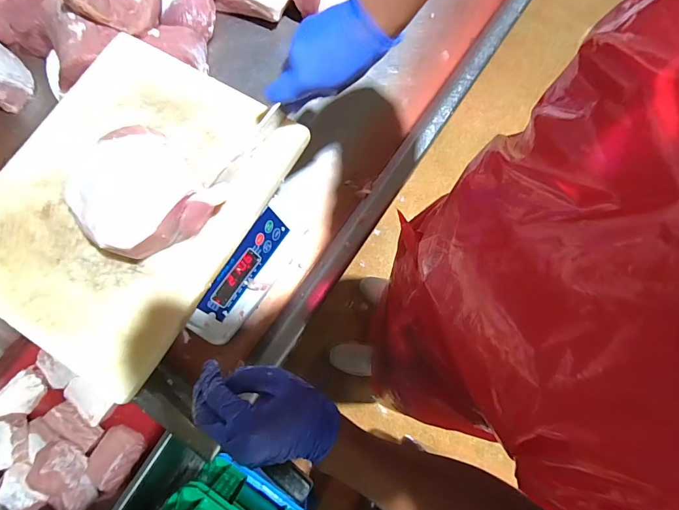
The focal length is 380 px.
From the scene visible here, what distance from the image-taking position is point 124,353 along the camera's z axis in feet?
1.294

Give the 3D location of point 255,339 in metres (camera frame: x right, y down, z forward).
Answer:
(-0.131, 0.130, 0.575)

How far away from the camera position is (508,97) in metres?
1.800

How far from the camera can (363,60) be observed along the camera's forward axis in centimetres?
38.9

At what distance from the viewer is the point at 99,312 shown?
40.6 cm

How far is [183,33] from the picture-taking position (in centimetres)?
66.1

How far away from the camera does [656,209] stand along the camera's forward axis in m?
0.165

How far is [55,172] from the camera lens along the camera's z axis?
1.501ft

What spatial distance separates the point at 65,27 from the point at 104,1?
0.247 feet

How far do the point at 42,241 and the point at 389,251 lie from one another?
121.2 centimetres

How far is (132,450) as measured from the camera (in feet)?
3.540

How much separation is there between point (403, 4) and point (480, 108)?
1.542 meters

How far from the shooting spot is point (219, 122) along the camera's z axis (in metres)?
0.472

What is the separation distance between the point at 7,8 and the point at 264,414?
0.813 metres

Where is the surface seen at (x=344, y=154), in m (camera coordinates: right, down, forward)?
(0.005, -0.174, 0.661)

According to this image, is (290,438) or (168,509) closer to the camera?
(290,438)

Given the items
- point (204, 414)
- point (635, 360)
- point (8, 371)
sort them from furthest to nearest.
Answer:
point (8, 371), point (204, 414), point (635, 360)

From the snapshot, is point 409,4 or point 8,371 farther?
point 8,371

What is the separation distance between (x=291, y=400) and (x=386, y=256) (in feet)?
3.907

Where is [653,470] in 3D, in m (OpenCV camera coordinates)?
(0.108, 0.074, 0.139)

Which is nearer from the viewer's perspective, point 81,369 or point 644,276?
point 644,276

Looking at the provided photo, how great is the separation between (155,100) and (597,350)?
52.4cm

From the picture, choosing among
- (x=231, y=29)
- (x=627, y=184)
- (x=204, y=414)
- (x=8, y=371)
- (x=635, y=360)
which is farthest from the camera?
(x=8, y=371)
